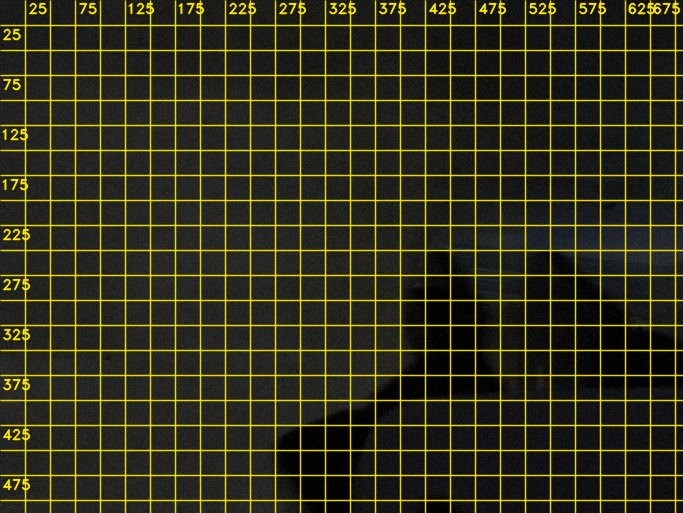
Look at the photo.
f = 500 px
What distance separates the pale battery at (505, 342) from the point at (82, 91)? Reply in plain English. Close to 214 millimeters.
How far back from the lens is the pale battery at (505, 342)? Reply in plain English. Estimated at 220 millimeters.
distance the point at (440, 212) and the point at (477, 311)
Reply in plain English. Somewhere around 109 millimeters.
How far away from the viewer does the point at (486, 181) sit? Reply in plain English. Estimated at 234 millimeters.
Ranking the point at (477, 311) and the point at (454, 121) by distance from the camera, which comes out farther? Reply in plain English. It would be the point at (454, 121).
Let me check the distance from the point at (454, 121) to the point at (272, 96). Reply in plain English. The distance is about 85 millimeters.
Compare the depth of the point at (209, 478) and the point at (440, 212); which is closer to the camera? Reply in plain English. It looks like the point at (209, 478) is nearer.
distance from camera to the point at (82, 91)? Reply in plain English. I'd say 211 millimeters.
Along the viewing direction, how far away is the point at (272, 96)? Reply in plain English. 225 millimeters or so.
